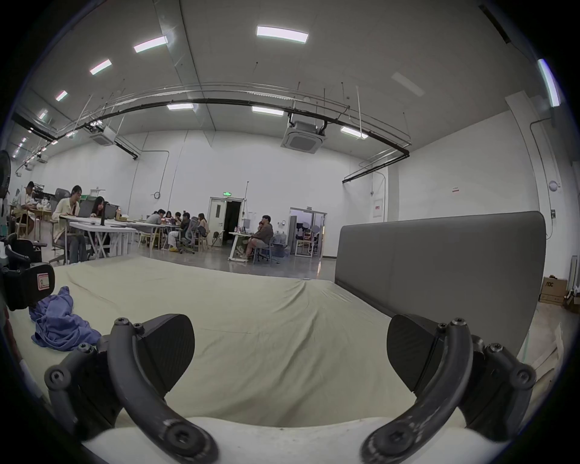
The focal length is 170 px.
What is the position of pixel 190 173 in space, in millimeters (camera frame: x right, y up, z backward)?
(-4415, 2609, -6504)

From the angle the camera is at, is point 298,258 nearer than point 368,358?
No

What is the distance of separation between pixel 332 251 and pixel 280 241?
260.3 centimetres

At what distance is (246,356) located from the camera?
0.400 m

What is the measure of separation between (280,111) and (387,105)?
3697 mm

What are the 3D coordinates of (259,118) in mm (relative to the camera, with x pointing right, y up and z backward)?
(-1247, 4590, -5902)

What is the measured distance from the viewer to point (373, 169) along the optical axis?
5.667 metres

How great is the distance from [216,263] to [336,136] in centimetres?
679.0

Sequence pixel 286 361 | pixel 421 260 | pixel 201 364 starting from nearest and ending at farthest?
pixel 201 364
pixel 286 361
pixel 421 260

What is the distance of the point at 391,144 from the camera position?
3.942 metres

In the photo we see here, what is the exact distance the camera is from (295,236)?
7.503 m

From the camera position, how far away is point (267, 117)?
5.793 m

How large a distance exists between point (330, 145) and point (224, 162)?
4967mm

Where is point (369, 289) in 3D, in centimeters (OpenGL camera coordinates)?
(49.6, -35.8, -96.3)

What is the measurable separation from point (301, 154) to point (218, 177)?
3925mm

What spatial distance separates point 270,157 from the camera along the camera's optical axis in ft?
23.761

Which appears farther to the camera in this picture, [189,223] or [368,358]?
[189,223]

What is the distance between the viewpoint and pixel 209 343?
16.66 inches

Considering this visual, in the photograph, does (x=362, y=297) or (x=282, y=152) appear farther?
(x=282, y=152)

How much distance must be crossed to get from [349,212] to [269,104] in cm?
608.1

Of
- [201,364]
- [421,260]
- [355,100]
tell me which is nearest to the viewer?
[201,364]

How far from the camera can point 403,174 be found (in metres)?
6.740

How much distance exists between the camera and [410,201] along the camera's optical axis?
249.65 inches
